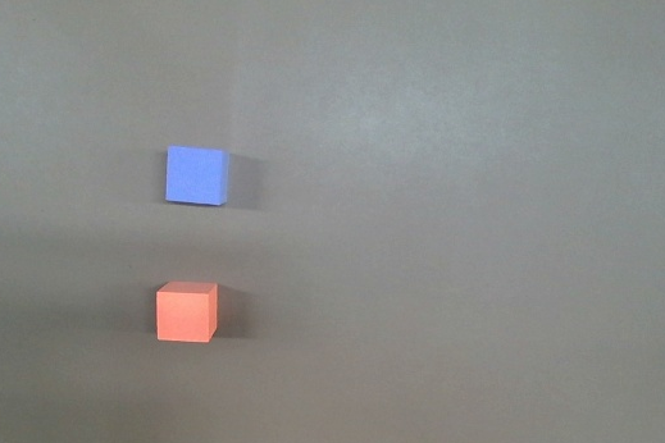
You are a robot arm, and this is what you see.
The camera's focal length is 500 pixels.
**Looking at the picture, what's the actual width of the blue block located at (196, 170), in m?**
Approx. 0.066 metres.

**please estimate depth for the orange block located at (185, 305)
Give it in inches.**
Approx. 22.9 inches.

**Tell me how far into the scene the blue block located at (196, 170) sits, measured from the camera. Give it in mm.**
Approx. 545 millimetres.

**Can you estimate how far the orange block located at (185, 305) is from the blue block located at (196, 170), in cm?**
Approx. 15.6 centimetres.

